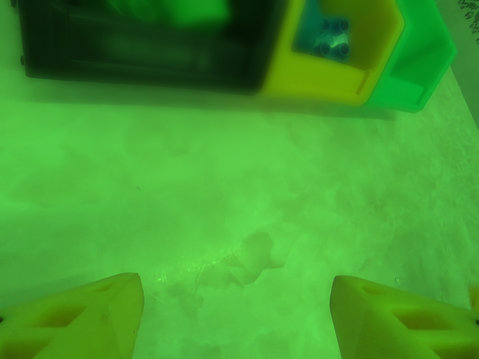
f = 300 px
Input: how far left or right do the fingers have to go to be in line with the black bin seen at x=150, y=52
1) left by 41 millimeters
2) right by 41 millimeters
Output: 1
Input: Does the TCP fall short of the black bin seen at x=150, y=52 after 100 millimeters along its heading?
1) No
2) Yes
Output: 1
